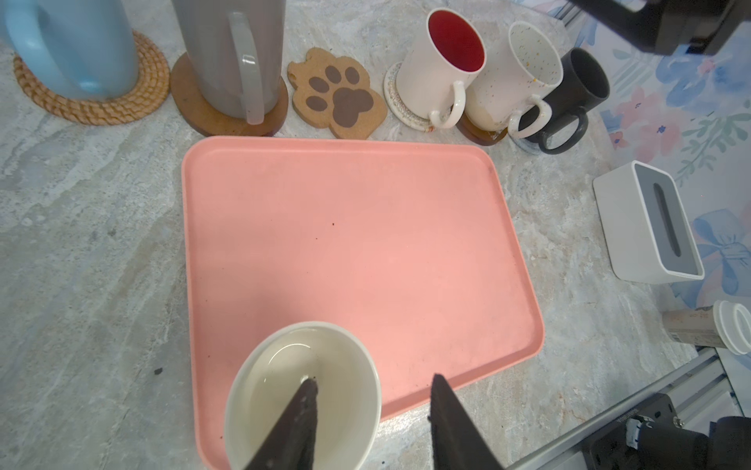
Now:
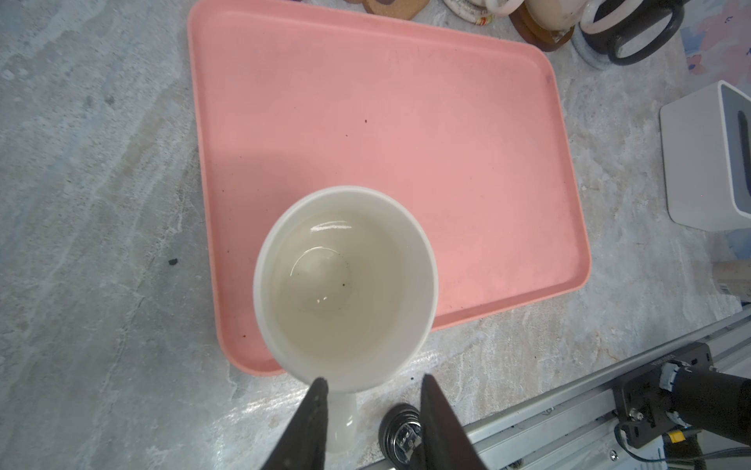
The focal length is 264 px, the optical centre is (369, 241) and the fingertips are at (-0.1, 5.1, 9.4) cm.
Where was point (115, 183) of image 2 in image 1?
[110, 304]
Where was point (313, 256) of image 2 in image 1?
[286, 353]
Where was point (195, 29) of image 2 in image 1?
[188, 166]
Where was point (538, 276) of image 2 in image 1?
[497, 346]
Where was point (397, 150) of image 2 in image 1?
[362, 245]
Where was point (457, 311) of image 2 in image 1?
[424, 389]
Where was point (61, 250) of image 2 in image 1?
[57, 372]
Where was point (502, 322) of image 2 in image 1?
[467, 395]
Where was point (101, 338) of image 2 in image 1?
[85, 455]
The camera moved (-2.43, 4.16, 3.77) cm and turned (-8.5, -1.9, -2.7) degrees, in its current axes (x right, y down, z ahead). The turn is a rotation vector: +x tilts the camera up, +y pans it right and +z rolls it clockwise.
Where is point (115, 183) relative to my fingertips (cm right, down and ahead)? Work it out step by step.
Match in image 1: (110, 304)
Lens distortion: small, but non-square pixels can throw off triangulation
Depth ≈ 17.6 cm
Right of the camera ≈ -17.0 cm
Down from the camera ≈ -3.6 cm
Offset = (right, down, depth) − fingertips = (-17.0, -3.6, 17.6) − (-0.1, 5.1, 9.4) = (-16.9, -8.7, 8.2) cm
Would closing now pinch that exact spot? no
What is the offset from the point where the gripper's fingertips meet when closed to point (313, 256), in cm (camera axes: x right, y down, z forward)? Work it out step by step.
Match in image 1: (286, 353)
Lens distortion: small, but non-square pixels can throw off triangulation
Depth ≈ 20.3 cm
Right of the camera = (x − centre x) × depth / focal length = (313 − 369) × 20.3 / 264 = -4.3 cm
Down from the camera = (y − centre y) × depth / focal length = (256 − 241) × 20.3 / 264 = 1.2 cm
Offset = (right, down, depth) − fingertips = (-4.3, 1.2, 20.3) − (-0.1, 5.1, 9.4) = (-4.2, -3.9, 10.9) cm
Would closing now pinch that exact spot? no
